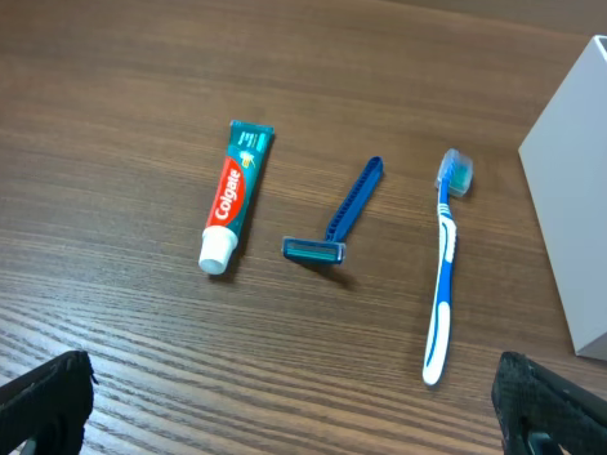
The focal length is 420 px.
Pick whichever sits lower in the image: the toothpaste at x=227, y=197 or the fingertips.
the fingertips

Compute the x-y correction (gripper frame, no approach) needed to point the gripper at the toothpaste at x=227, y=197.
0.044 m left; 0.031 m down

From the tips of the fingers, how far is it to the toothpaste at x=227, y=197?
approx. 0.185 m

